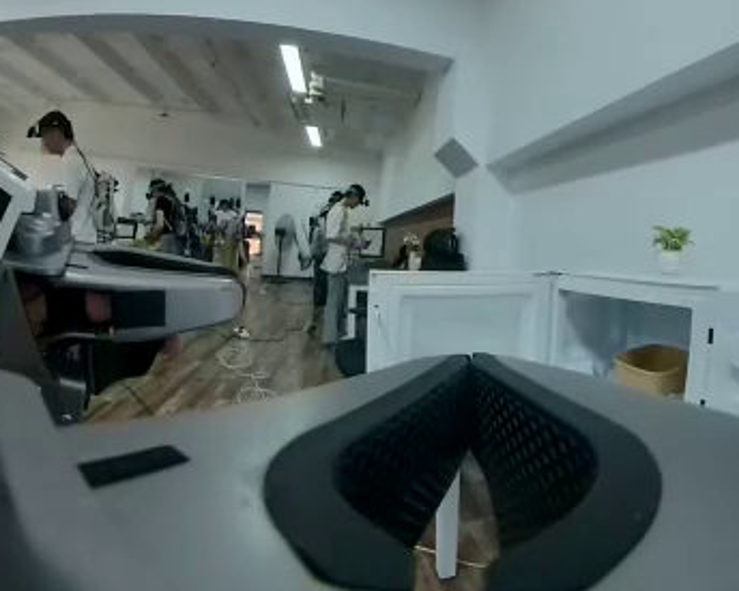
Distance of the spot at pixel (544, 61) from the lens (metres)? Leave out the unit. 0.895
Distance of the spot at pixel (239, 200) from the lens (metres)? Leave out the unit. 5.634
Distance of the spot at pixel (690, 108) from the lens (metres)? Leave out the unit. 0.467
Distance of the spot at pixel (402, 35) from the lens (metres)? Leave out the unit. 1.462
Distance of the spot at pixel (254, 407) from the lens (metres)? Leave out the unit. 0.090
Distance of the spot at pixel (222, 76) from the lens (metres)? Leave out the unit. 4.237
